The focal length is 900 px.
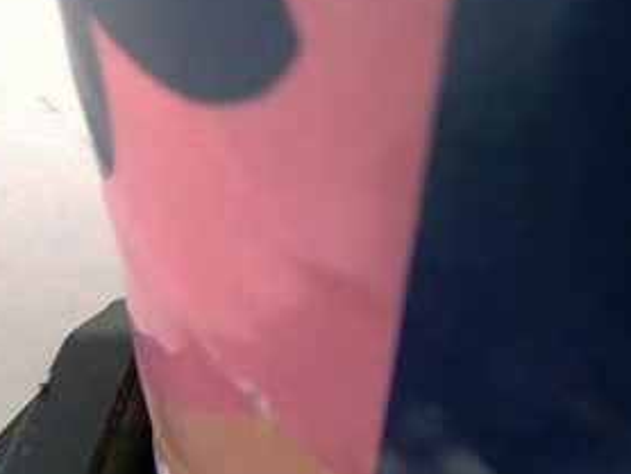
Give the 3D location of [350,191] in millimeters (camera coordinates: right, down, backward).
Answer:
(2, -2, -46)

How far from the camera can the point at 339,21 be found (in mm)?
41

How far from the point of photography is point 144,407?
0.231ft

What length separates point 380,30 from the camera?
0.04 m

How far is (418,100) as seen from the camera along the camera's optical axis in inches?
1.63

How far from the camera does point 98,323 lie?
7.7 cm

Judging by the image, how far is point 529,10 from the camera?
0.04 metres

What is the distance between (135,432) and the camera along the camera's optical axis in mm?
69

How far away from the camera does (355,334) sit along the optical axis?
5.1 centimetres

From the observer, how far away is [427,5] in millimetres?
39
